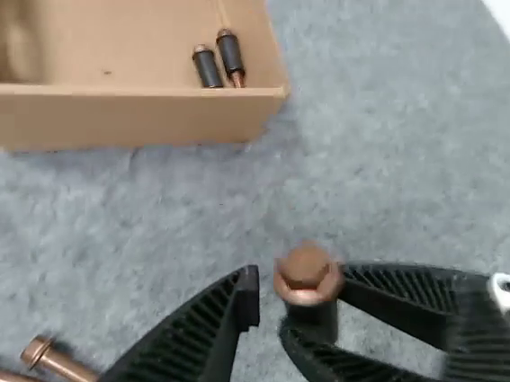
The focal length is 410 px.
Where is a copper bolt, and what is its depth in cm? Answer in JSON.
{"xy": [39, 353], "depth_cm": 23.7}
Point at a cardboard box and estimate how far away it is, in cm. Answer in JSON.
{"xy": [99, 71], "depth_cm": 34.5}
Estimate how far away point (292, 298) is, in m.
0.128
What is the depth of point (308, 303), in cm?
12.8
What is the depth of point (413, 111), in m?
0.449
